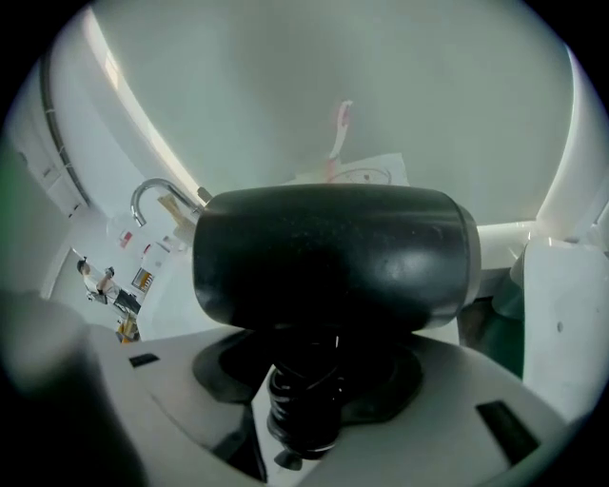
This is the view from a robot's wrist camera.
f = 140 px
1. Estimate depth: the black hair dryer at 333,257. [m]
0.055 meters
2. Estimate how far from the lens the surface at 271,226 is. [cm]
5.8 centimeters
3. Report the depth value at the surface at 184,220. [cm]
42.0 centimeters
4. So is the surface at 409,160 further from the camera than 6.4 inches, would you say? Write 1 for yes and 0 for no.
1
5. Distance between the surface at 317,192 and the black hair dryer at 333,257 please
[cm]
3.1 centimeters
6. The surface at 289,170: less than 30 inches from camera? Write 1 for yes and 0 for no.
1
